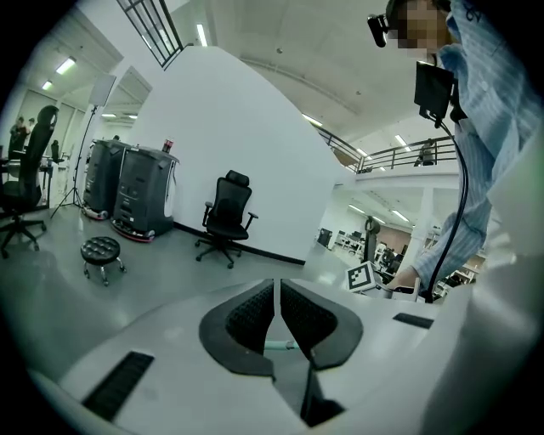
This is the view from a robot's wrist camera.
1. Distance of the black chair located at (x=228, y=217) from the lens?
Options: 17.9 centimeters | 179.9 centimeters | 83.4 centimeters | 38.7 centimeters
179.9 centimeters
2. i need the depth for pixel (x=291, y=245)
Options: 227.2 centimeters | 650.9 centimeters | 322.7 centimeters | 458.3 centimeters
227.2 centimeters
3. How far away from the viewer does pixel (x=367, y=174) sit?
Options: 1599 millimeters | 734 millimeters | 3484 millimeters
3484 millimeters
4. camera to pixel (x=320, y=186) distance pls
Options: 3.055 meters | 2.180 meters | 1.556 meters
2.180 meters
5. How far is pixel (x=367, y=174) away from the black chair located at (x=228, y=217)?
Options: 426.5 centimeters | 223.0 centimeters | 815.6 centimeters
426.5 centimeters
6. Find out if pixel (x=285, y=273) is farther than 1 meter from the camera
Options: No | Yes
Yes
